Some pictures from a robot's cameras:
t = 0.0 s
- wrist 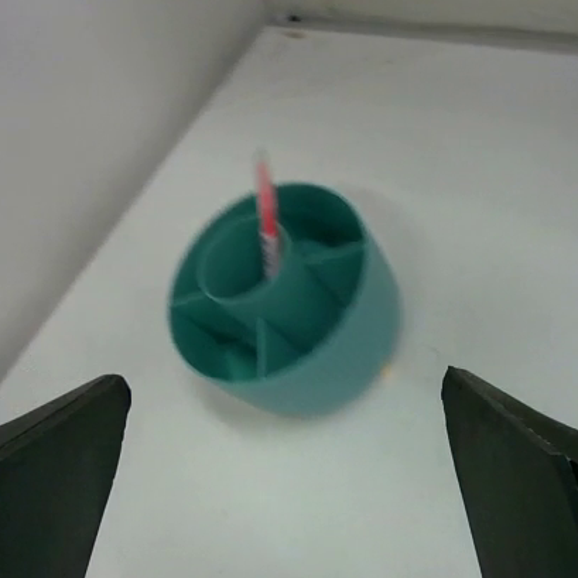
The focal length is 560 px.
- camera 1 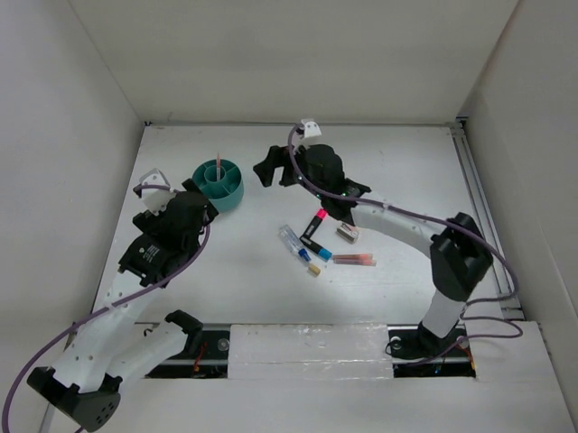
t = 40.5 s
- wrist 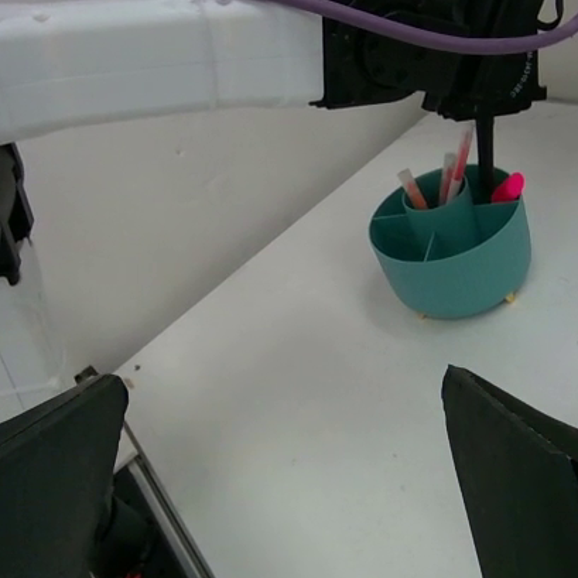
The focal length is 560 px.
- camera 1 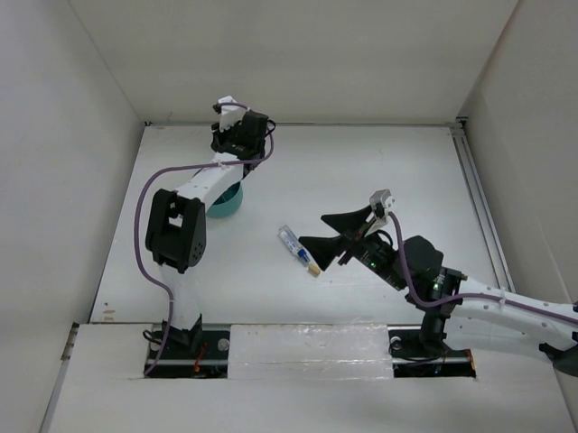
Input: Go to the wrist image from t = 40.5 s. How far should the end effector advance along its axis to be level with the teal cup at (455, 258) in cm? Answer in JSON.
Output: {"value_cm": 26.6}
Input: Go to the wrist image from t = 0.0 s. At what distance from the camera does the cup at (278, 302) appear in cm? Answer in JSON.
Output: {"value_cm": 33.8}
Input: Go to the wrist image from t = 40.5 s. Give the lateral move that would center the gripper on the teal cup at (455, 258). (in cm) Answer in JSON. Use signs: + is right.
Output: {"right_cm": 14.0}
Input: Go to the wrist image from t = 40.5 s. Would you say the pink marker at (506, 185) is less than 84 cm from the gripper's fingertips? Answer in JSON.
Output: {"value": true}
